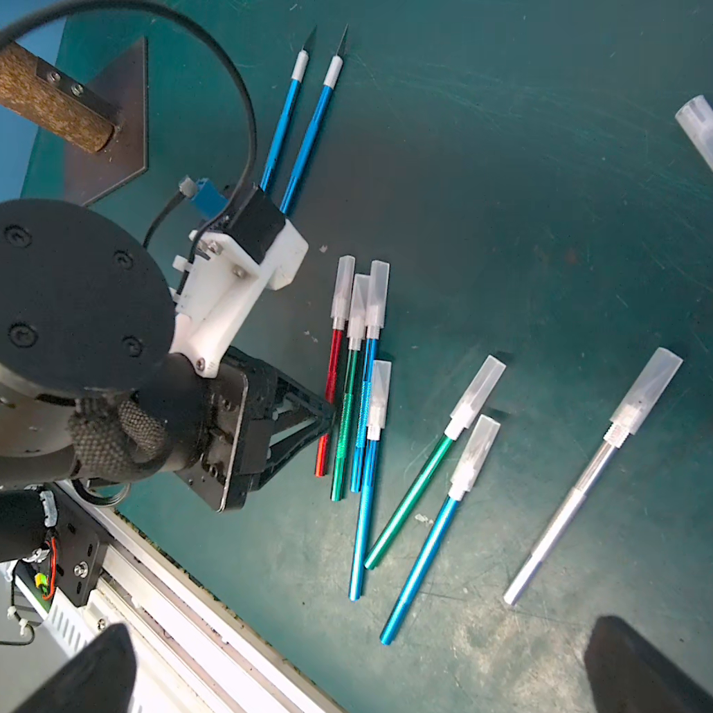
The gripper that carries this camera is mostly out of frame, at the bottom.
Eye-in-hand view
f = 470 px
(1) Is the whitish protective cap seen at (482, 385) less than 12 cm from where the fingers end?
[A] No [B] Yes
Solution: [A] No
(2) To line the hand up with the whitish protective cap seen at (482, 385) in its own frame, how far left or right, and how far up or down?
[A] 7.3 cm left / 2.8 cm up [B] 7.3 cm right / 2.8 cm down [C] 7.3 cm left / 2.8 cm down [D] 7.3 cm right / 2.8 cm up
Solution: [B] 7.3 cm right / 2.8 cm down
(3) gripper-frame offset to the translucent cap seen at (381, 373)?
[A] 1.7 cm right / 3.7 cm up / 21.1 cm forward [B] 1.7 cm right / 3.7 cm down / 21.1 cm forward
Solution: [B] 1.7 cm right / 3.7 cm down / 21.1 cm forward
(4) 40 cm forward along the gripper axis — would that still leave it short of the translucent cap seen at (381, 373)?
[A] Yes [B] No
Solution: [B] No
